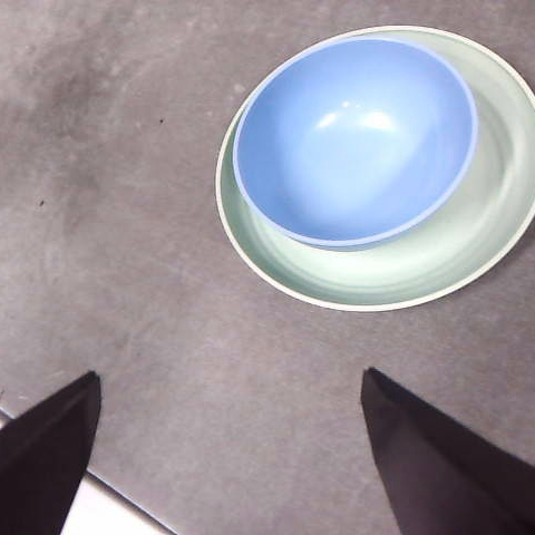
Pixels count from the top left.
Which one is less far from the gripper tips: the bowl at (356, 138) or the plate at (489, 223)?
The plate.

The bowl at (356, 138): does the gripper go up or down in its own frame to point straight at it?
Up.

